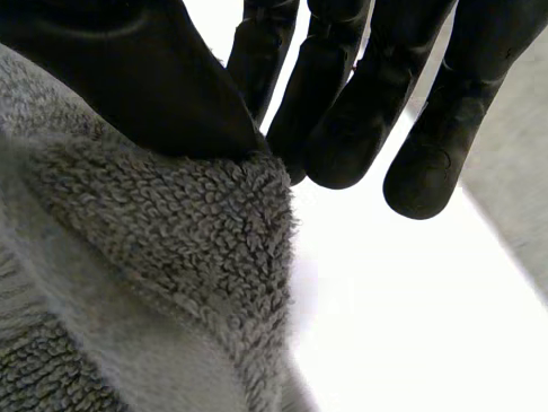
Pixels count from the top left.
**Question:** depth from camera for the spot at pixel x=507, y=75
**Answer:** It's roughly 49.2 cm from the lens.

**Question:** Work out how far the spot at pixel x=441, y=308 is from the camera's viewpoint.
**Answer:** Approximately 33.7 cm.

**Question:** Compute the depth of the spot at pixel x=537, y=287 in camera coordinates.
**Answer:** Approximately 49.9 cm.

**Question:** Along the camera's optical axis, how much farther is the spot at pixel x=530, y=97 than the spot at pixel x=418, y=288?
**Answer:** The spot at pixel x=530, y=97 is farther by 14.8 cm.

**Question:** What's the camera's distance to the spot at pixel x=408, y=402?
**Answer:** Approximately 25.9 cm.

